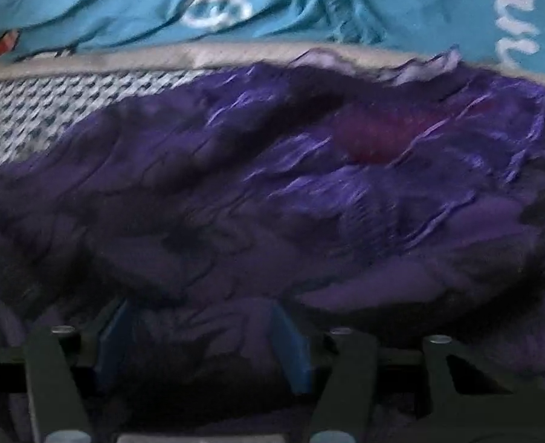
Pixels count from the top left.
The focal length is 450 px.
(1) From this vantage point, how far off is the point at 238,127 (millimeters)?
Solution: 278 mm
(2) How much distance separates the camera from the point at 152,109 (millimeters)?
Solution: 305 mm
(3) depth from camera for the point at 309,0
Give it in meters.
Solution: 0.361 m
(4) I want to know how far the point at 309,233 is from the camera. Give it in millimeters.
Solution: 221 mm
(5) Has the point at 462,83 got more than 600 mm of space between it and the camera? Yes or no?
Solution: No
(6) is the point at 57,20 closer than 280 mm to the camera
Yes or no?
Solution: No
